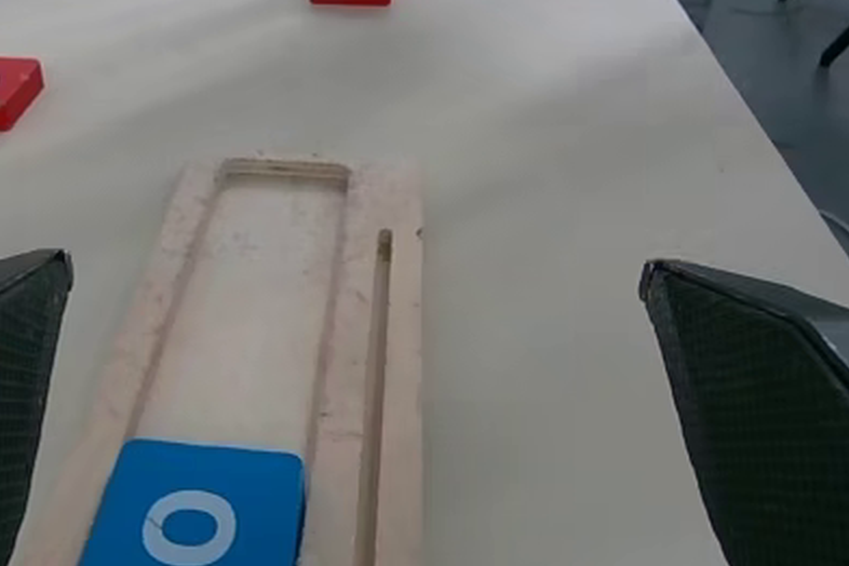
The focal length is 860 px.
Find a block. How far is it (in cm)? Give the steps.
Pixel: (193, 543)
Edges: (96, 517), (296, 552)
Span in the image = √((296 - 96)² + (552 - 517)²) = 203 px
Real span ≈ 3.0 cm
Depth = focal length × real span / span in the image = 860 × 3.0 / 203 = 12.7 cm
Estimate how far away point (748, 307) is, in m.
0.081
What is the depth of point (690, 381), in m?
0.094
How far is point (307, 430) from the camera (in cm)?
14.6
